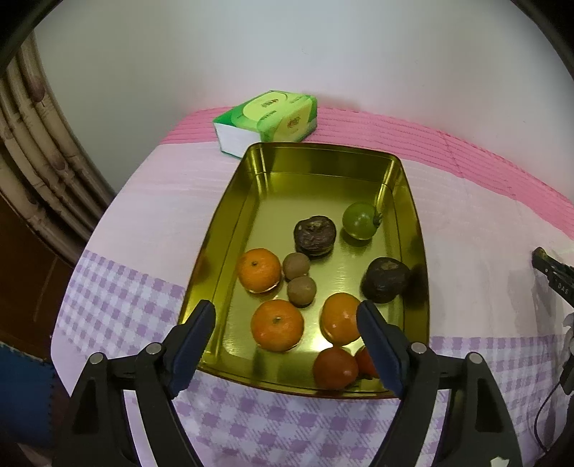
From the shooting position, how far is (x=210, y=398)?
148 mm

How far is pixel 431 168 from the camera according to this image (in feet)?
0.892

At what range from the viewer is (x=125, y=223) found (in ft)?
0.853

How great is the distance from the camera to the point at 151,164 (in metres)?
0.332

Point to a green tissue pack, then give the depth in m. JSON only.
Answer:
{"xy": [267, 120], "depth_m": 0.246}

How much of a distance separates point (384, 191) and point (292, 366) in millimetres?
218

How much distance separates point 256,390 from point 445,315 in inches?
7.36

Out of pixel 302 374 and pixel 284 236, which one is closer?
pixel 302 374

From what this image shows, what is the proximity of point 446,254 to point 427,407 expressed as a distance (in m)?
0.213

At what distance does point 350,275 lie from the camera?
7.77 inches

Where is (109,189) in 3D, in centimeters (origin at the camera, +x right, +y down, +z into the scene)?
(-86.1, -26.6, 80.5)

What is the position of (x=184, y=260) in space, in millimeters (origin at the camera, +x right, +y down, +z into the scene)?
(-108, 17, 220)

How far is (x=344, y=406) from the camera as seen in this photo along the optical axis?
0.456 feet

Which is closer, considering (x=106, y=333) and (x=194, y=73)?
(x=106, y=333)

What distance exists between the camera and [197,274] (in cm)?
16.1

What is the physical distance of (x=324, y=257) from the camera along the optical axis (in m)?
0.209

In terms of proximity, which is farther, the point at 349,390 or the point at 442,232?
the point at 442,232

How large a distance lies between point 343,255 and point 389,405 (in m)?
0.147

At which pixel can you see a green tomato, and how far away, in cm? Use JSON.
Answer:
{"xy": [360, 220], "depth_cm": 19.6}

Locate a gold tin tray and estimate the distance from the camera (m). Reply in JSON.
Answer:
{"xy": [412, 223], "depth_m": 0.176}
